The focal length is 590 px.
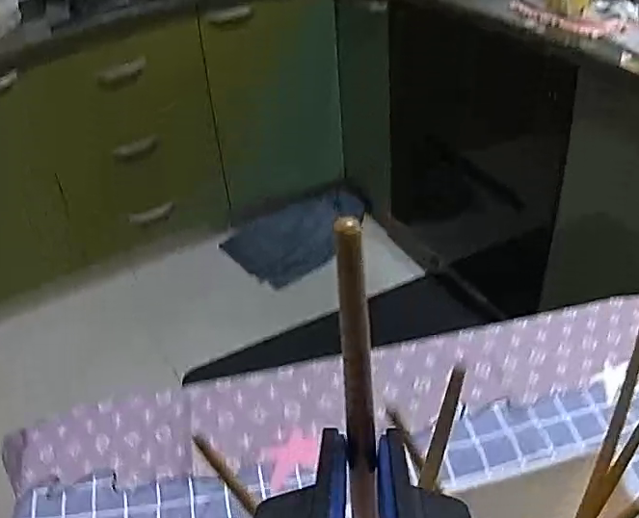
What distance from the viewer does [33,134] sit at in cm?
141.1

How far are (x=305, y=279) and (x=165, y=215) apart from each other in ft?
1.528

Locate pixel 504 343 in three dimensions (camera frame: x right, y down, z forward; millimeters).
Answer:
(159, 71, 489)

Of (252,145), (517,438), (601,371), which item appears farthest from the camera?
(252,145)

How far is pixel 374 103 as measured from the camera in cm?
161.7

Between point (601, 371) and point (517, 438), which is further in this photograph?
point (601, 371)

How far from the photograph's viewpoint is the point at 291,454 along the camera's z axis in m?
0.418

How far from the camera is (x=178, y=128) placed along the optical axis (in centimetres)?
161.0

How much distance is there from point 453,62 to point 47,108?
100.8 centimetres

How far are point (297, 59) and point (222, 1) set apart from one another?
293 mm

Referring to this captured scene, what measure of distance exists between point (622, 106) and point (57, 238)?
4.838 ft

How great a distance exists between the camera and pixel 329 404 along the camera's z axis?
0.454 metres

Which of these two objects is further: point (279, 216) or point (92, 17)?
point (279, 216)

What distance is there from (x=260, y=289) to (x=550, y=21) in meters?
1.079

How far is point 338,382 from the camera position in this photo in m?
0.471

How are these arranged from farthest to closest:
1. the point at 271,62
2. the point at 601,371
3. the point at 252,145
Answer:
the point at 252,145 → the point at 271,62 → the point at 601,371

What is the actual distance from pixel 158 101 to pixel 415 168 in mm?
719

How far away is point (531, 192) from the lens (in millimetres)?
1148

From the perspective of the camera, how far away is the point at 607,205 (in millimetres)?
963

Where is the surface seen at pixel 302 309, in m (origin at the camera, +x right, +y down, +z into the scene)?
(-0.048, 0.138, 1.629)

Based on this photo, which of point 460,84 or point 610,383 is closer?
point 610,383

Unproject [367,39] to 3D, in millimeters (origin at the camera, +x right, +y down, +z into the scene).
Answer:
(123, -591, 1517)

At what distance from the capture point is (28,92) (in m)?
1.349
